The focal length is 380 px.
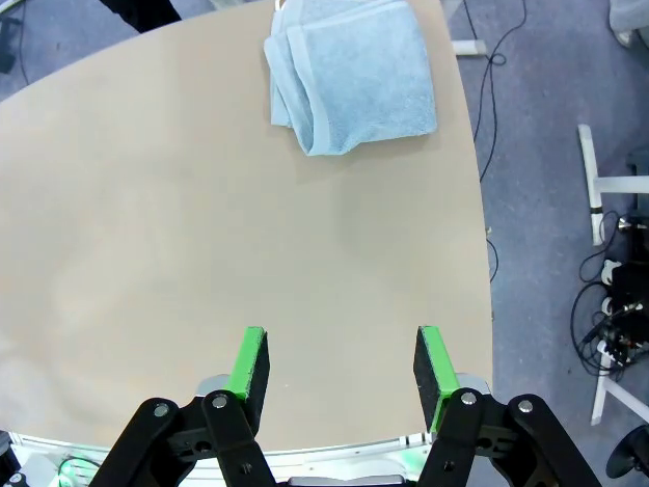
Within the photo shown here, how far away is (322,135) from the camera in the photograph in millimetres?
387

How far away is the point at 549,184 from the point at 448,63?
3.797ft

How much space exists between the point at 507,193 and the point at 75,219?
4.476 ft

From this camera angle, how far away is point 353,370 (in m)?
0.453

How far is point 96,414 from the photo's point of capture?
1.554 ft

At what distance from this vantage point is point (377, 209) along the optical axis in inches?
17.05

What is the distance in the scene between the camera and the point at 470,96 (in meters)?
1.277

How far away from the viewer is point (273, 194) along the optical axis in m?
0.434

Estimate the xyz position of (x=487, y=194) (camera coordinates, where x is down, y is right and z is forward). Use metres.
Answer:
(-0.184, 0.609, 1.314)

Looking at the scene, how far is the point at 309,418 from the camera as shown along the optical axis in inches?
18.18

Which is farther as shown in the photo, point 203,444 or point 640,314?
point 640,314

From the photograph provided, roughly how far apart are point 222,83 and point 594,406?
1987 millimetres

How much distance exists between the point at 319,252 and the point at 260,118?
174 mm

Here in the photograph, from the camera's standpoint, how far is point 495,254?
1.336m

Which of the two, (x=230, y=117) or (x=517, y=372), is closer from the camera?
(x=230, y=117)

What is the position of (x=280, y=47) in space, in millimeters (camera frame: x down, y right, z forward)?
(-238, -53, 413)

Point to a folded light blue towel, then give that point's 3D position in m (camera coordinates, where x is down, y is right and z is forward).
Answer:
(353, 72), at (-0.193, 0.032, 0.393)

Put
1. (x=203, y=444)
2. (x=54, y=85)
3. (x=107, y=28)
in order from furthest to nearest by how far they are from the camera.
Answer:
(x=107, y=28)
(x=54, y=85)
(x=203, y=444)
